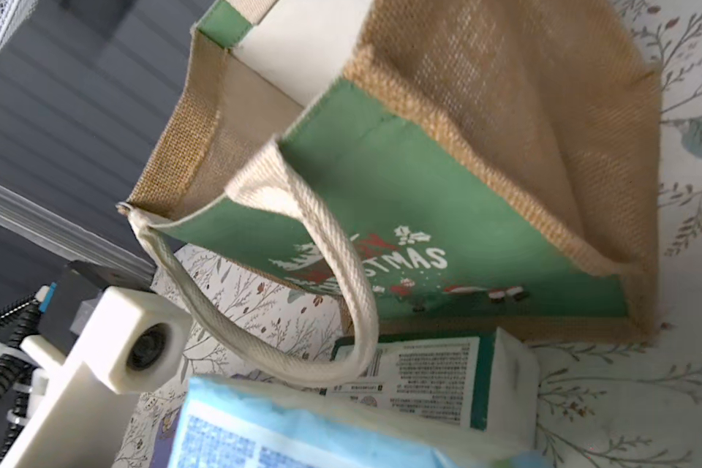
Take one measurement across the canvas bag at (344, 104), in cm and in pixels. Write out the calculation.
True size ≈ 31.8 cm
Endpoints: (164, 130), (643, 61)
Apparent size = √((643 - 164)² + (130 - 61)²) = 484 px
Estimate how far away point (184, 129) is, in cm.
33.7
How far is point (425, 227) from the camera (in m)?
0.238
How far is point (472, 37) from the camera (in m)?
0.193
